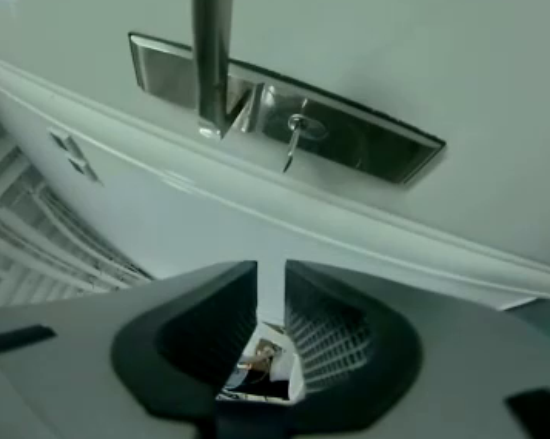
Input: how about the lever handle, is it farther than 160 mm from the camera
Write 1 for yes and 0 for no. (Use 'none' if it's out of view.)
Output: 0
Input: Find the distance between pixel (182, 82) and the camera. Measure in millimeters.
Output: About 197 mm.
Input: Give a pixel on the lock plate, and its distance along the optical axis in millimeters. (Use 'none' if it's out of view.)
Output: (376, 147), 206 mm
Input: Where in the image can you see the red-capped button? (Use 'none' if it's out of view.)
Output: none
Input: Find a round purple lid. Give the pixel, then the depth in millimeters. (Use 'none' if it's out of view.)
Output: none
